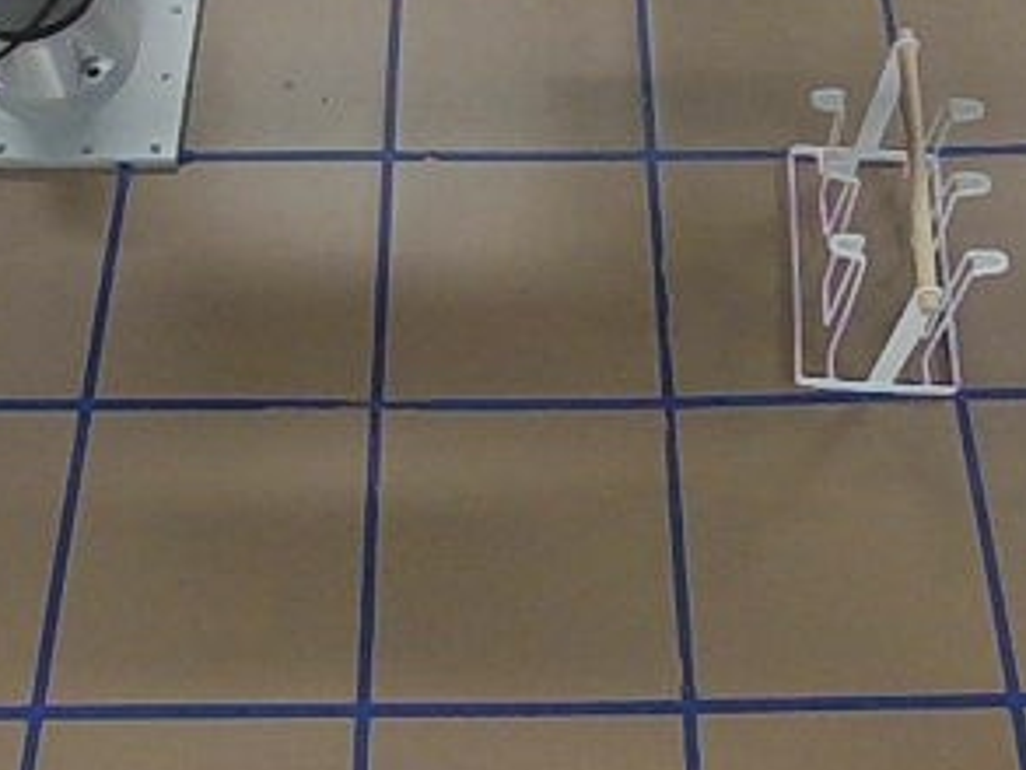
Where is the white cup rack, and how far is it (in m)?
(880, 281), 1.108 m
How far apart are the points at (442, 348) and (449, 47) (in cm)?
31.6
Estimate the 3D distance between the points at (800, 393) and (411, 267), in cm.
34.5
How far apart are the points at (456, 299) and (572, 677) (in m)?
0.324
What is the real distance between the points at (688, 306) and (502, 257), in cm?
16.6
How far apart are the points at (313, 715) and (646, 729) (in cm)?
24.2
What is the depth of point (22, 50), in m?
1.139
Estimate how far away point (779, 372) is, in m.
1.070
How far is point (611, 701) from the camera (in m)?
0.947
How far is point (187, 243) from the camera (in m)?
1.137
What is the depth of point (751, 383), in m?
1.065
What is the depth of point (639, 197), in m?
1.155
